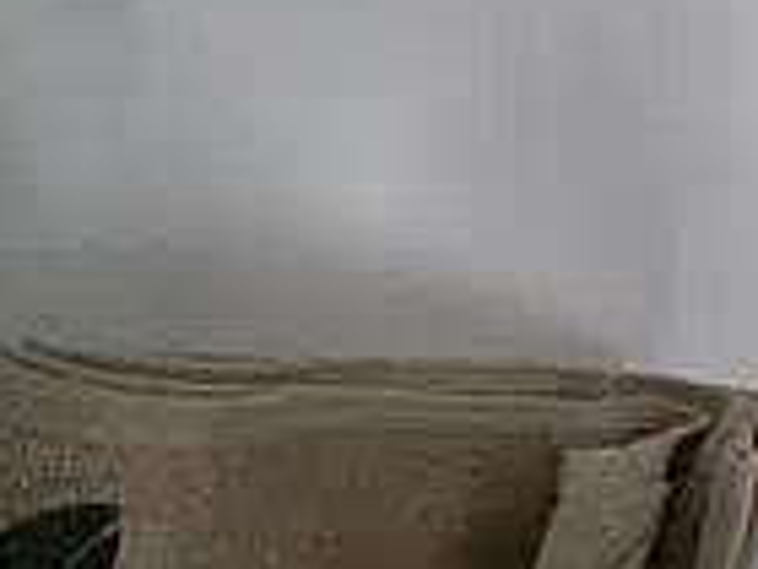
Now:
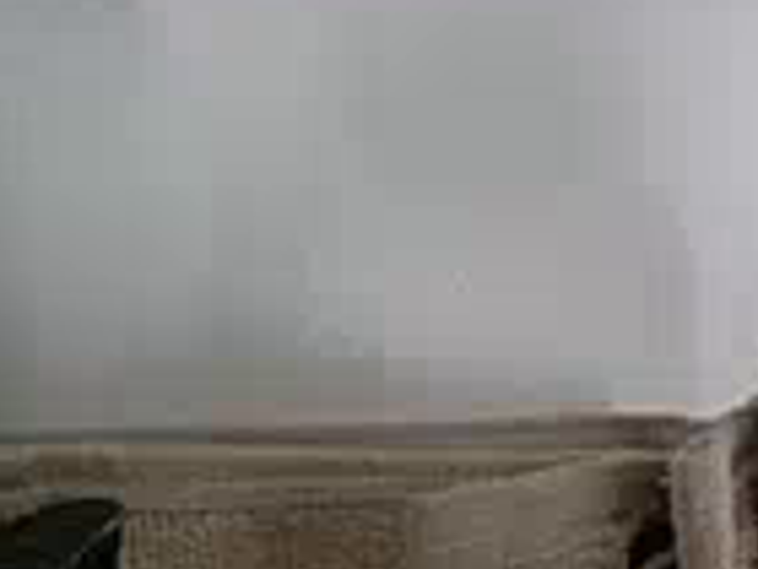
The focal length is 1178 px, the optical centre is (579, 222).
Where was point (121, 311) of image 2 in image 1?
[134, 193]
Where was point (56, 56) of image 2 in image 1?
out of view
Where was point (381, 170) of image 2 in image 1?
[374, 92]
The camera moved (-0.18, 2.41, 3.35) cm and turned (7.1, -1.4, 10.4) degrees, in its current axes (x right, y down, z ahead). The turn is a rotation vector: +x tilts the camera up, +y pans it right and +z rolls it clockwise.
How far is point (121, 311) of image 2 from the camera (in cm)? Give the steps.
Same point in image 1: (134, 193)
Lens distortion: small
Corrected for the turn = (134, 193) rotated by (-7.1, 1.4, -10.4) degrees = (178, 417)
Shift in y = 417 − 311 = 106 px
Pixels from centre = 417 − 222 = 195 px
Depth = (focal length × move down − pixels from centre × move ahead) / shift = (1178 × 2.41 − 195 × 3.35) / 106 = (2838.98 − 653.25) / 106 = 2185.73 / 106 = 20.6 cm
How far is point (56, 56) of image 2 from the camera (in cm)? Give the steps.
Same point in image 1: out of view, so can't triangulate
Depth by eye ≈ 19.7 cm
